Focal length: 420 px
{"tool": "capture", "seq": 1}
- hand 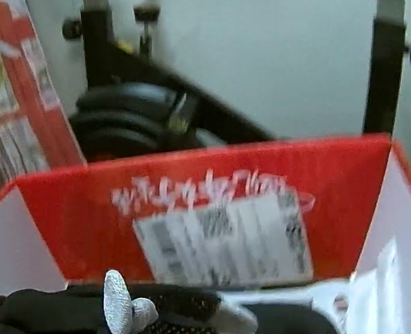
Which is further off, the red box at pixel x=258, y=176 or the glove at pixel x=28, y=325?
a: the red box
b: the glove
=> a
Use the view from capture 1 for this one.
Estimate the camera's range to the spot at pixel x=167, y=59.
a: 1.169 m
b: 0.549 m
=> a
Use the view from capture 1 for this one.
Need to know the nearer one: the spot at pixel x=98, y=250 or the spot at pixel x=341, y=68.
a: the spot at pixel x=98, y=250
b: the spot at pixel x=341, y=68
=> a
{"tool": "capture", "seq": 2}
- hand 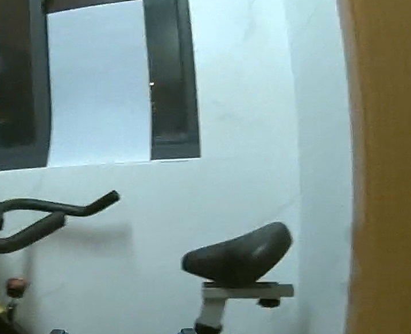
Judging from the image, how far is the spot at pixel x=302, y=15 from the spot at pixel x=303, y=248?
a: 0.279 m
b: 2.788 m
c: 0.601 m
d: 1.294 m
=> c
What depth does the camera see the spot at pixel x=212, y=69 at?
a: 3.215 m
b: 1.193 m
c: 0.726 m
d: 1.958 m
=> b
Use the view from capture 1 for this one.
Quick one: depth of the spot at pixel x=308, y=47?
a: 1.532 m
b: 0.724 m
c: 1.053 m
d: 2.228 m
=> c
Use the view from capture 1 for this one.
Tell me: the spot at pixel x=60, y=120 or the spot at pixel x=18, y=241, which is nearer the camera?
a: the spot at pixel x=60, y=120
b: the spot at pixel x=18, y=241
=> b
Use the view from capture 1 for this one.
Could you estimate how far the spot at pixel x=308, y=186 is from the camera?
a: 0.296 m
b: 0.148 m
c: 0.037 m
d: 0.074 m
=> a
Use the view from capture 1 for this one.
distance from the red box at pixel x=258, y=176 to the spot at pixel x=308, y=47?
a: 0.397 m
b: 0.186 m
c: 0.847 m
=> c
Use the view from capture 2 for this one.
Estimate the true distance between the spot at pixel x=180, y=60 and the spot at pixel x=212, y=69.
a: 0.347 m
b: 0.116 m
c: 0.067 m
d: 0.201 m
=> d
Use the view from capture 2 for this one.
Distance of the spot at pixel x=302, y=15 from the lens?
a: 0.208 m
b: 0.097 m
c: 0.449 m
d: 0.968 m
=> d
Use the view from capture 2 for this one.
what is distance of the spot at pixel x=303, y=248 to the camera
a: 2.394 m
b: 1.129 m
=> b
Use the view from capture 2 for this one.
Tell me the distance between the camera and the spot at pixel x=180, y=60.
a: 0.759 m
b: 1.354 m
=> b
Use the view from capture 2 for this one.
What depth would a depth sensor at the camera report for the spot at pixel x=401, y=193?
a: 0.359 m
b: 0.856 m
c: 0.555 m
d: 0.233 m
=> c
